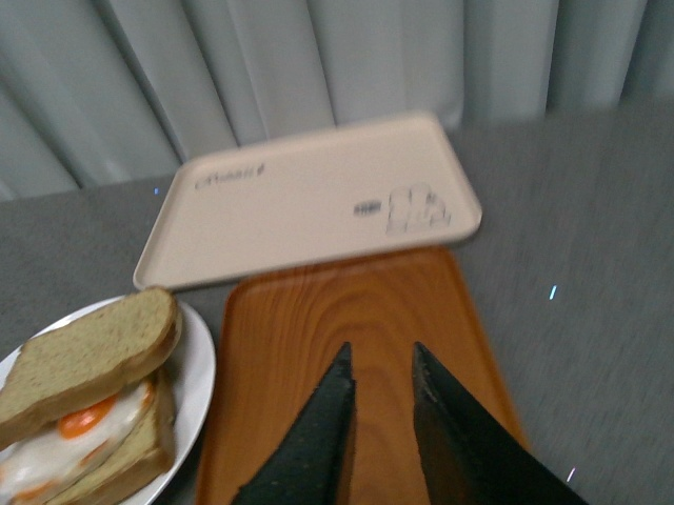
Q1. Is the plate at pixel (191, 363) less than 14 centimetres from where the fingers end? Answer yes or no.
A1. no

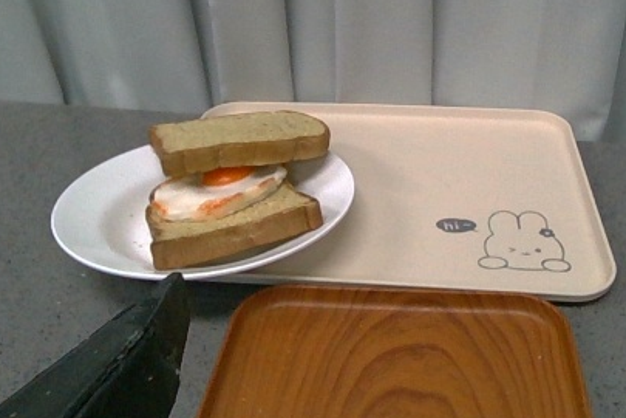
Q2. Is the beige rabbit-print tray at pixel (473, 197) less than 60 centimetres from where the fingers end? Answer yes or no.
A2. yes

